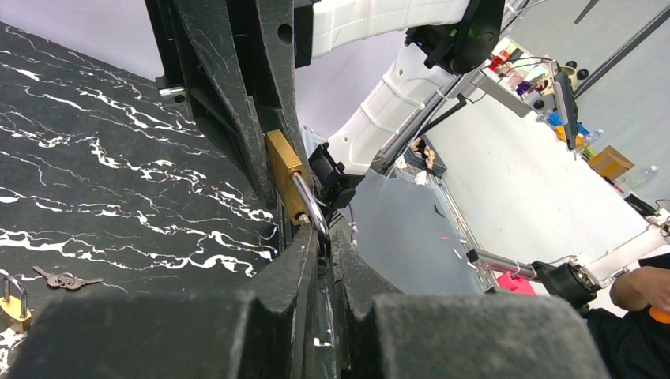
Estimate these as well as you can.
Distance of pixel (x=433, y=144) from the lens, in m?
3.295 m
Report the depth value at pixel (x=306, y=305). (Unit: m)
0.072 m
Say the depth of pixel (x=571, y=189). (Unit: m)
2.165 m
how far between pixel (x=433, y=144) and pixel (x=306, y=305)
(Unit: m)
3.413 m
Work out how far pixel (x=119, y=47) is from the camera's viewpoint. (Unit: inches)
24.7 in
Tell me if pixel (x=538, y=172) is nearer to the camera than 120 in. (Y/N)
Y
